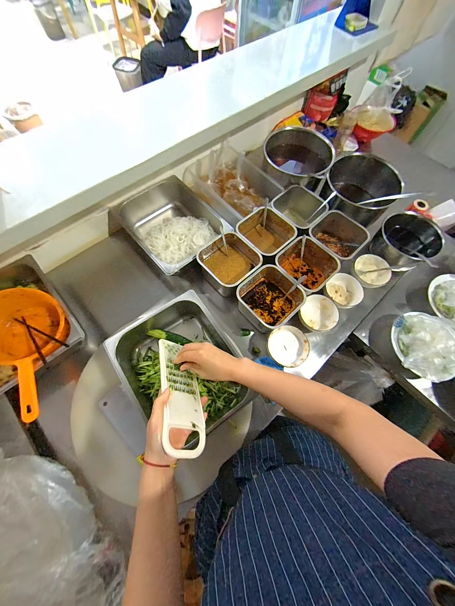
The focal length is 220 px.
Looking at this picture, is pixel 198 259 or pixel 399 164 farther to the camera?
pixel 399 164

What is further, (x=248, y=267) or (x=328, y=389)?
(x=248, y=267)

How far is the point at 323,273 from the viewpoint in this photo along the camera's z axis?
0.705 m

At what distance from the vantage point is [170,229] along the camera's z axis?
2.342 ft

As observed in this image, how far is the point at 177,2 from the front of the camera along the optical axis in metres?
1.693

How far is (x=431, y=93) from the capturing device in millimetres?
1729

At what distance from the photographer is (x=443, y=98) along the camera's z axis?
66.08 inches

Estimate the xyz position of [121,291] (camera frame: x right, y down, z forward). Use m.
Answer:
(-0.374, -0.040, 0.761)

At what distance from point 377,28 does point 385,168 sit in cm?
80.2

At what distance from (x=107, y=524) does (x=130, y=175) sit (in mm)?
844

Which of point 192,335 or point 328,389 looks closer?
point 328,389

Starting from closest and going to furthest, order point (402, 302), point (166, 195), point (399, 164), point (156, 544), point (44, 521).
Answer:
point (156, 544) → point (44, 521) → point (402, 302) → point (166, 195) → point (399, 164)

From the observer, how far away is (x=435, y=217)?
782 mm

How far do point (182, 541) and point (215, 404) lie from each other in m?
0.244

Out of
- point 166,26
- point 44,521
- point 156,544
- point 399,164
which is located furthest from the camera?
point 166,26

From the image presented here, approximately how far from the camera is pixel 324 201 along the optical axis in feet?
2.437

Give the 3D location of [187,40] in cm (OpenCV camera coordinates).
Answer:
(-34.0, -225.8, 185.7)

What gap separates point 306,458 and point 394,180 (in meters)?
0.893

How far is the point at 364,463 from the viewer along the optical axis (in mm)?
281

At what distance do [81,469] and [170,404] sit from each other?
1.164ft

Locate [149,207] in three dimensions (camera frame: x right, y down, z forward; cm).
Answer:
(-29.5, -36.2, 82.1)

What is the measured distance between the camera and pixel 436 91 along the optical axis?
170.7 centimetres

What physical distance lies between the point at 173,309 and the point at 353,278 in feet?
1.895
